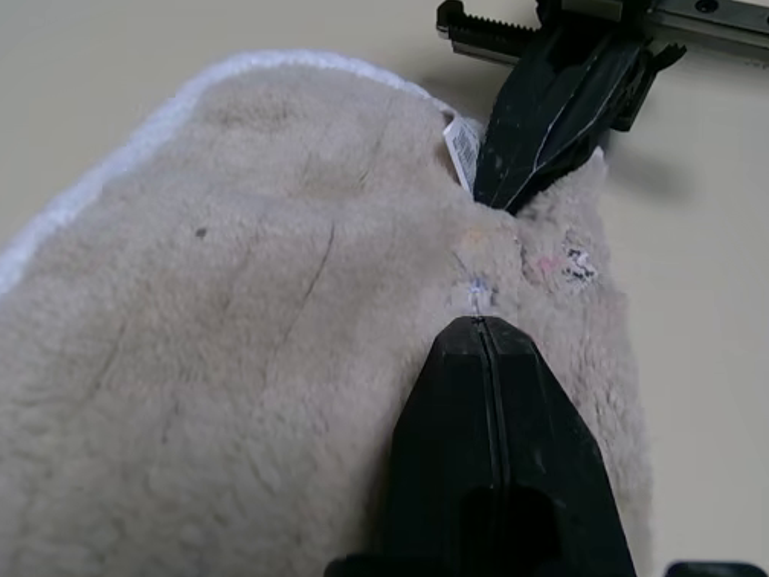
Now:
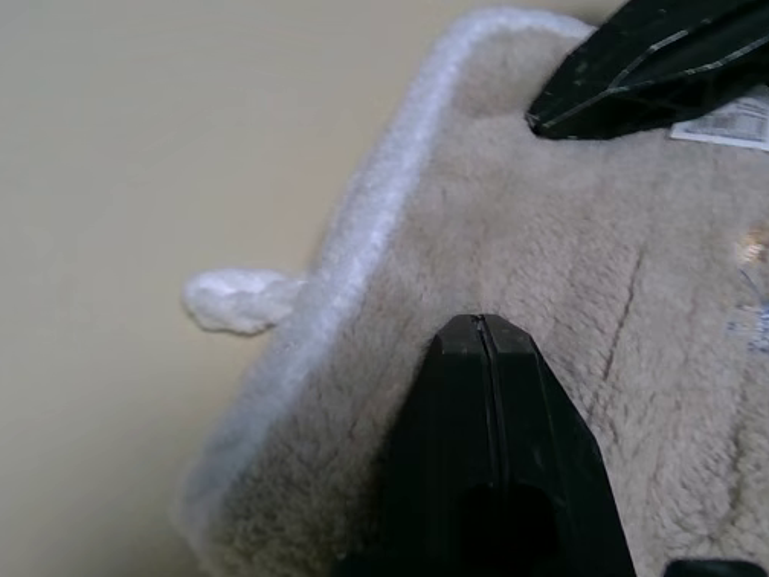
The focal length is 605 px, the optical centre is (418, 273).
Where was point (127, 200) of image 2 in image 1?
out of view
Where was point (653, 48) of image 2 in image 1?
moved
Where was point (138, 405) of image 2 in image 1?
out of view
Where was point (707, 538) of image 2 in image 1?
hidden
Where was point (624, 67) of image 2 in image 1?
moved
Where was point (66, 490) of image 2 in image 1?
out of view
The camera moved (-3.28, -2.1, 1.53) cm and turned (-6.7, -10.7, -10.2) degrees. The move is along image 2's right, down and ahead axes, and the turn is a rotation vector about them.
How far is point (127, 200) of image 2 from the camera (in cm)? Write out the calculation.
Same point in image 1: out of view, so can't triangulate
Estimated depth ~ 18.0 cm
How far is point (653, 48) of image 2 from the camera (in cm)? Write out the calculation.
Same point in image 1: it moved, so can't triangulate
Estimated depth ~ 15.4 cm
